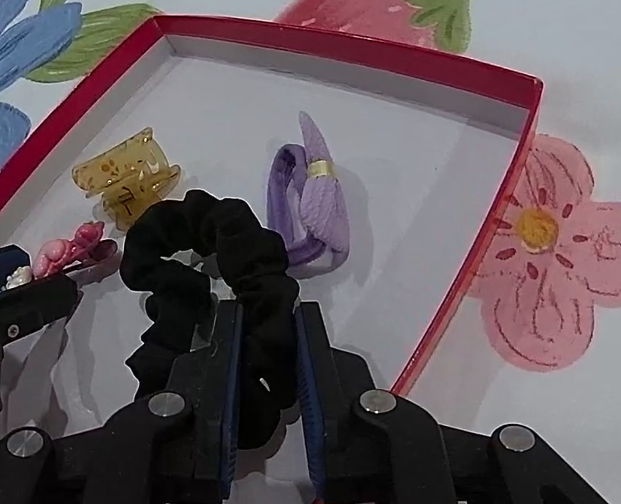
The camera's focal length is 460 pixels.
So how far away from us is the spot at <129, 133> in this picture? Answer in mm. 214
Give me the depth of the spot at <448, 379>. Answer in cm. 12.8
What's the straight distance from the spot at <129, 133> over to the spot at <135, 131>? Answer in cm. 0.3
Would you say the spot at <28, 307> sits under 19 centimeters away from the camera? Yes.
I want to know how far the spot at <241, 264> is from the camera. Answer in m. 0.136
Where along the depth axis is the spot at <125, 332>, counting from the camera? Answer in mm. 162
